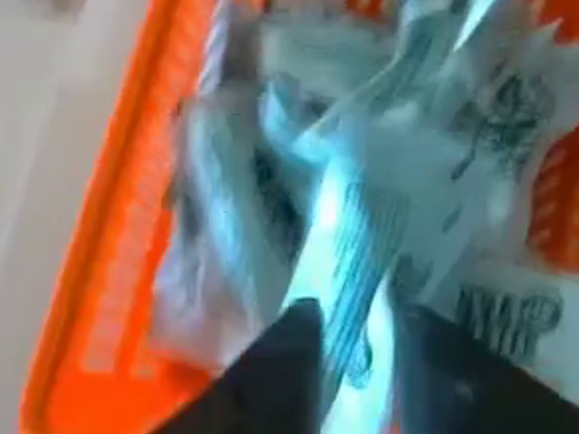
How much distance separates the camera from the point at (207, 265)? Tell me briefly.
Somewhere near 13.8 centimeters.
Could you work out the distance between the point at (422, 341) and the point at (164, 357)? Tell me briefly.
The distance is about 7.1 centimeters.
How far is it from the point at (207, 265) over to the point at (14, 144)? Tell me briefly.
Around 10.7 centimeters, point to point.
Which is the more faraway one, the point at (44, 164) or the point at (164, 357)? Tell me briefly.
The point at (44, 164) lies farther out.
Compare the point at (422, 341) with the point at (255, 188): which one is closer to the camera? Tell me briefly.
The closer one is the point at (422, 341).
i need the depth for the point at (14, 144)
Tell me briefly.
Its depth is about 21.1 centimeters.
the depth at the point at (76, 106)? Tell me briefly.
21.3 centimeters from the camera.
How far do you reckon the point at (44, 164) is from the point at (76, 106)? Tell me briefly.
That's roughly 2.2 centimeters.
